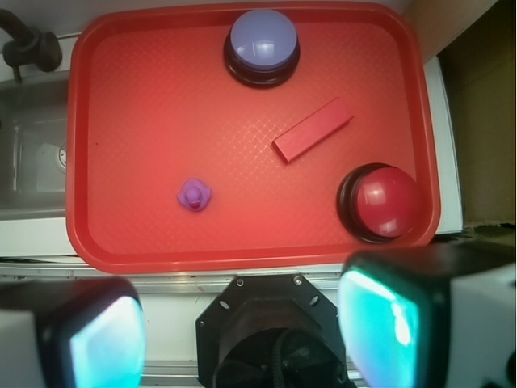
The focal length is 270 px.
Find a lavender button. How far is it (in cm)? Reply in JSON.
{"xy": [262, 43], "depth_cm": 28.5}
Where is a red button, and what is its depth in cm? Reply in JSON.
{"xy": [386, 202], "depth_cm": 26.3}
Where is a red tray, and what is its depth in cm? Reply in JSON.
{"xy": [161, 242], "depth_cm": 29.4}
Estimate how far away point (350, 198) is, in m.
0.279
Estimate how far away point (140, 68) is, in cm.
31.3
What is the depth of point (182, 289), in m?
0.295
